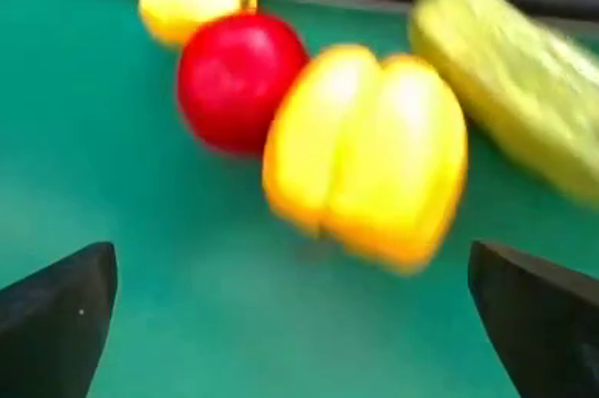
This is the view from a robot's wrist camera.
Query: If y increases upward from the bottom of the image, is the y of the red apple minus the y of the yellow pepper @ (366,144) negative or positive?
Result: positive
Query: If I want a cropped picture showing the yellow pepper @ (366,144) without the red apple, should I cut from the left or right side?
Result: left
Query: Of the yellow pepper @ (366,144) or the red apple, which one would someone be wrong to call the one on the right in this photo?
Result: the red apple
